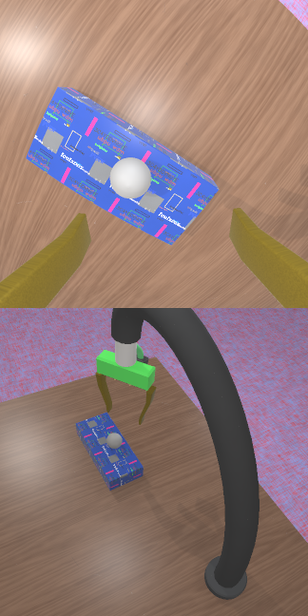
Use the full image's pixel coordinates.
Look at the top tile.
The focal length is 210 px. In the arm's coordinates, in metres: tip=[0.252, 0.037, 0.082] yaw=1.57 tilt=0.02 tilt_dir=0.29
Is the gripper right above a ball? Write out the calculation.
Ball: at (130, 178)
Going straight down, the gripper lands at: (157, 161)
Error right in the image: about -0.024 m
Error up in the image: about -0.002 m
Image right, in the arm's axes = (cos(yaw), sin(yaw)) = (cos(1.57), sin(1.57)) = (0.001, 1.000)
Image up, in the arm's axes = (-sin(yaw), cos(yaw)) = (-1.000, 0.001)
Move = error right * image right + error up * image up = -0.024 * (0.001, 1.000) + (-0.002) * (-1.000, 0.001) = (0.002, -0.024) m
New position = tip + move = (0.252, 0.037) + (0.002, -0.024) = (0.254, 0.013) m
Distance to move = sqrt(0.002^2 + (-0.024)^2) = 0.024 m
Lined up (within 0.02 m)? 0.024 >= 0.02, so no
